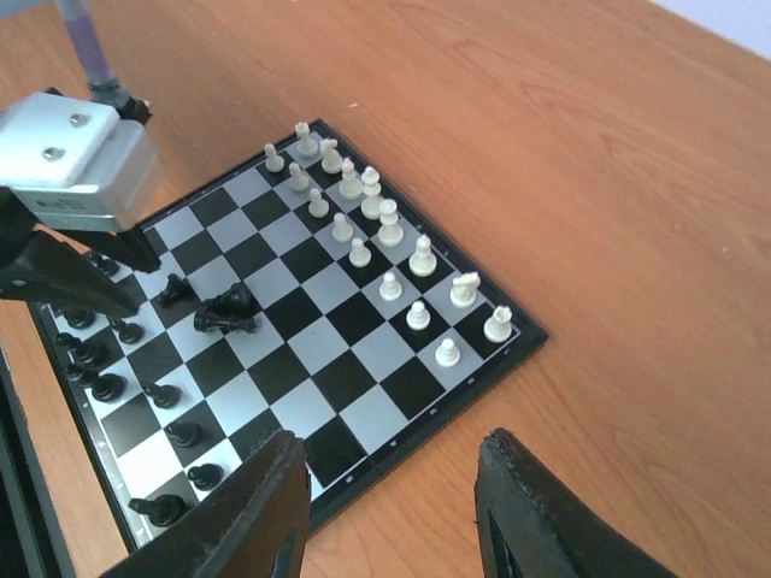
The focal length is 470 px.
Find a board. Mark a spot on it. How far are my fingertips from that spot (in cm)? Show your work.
Where the fingertips would meet: pixel (391, 455), depth ≈ 9.5 cm
Board: pixel (333, 370), depth ≈ 31.3 cm
Ahead = object depth - fingertip depth = 31.3 - 9.5 = 21.8 cm
Right of the fingertips ≈ -3.6 cm
Down from the fingertips ≈ 2.1 cm
Total distance = sqrt(ahead^2 + right^2 + down^2) = sqrt(21.8^2 + (-3.6)^2 + 2.1^2) = 22.2 cm
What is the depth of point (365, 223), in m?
0.37
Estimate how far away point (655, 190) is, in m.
0.39
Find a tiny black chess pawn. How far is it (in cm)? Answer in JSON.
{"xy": [89, 354], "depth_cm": 32.1}
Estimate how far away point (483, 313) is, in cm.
32.5
